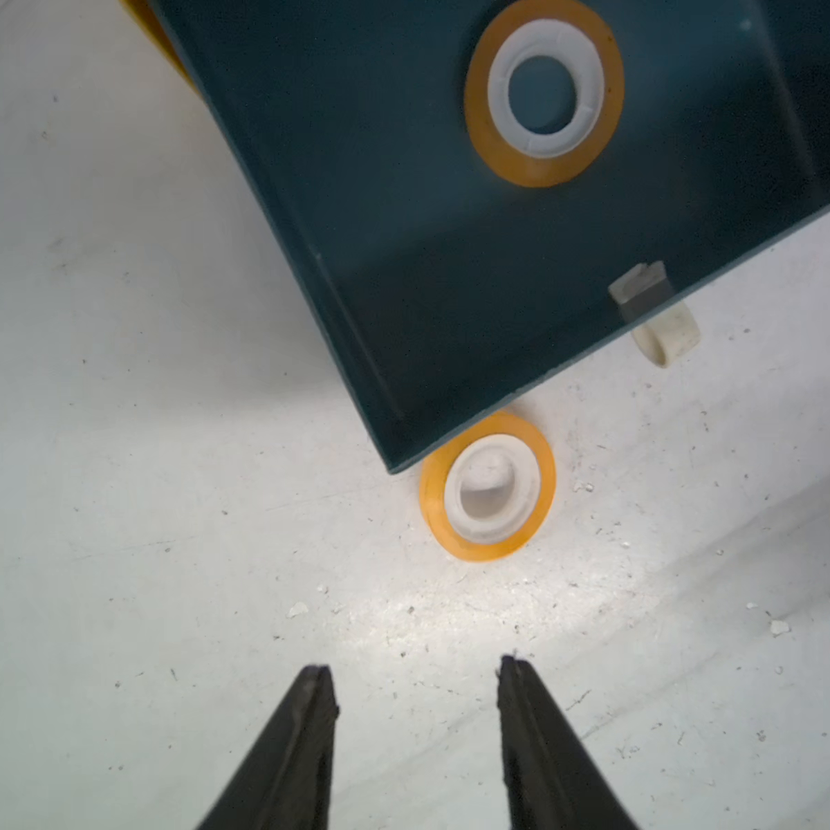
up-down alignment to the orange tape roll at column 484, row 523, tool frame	3.2 centimetres down
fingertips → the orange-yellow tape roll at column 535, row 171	15.9 centimetres
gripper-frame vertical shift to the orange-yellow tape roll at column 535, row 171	8.6 centimetres up
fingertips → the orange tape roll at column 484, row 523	9.8 centimetres
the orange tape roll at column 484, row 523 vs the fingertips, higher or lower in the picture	higher
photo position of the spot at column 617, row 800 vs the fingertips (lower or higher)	lower
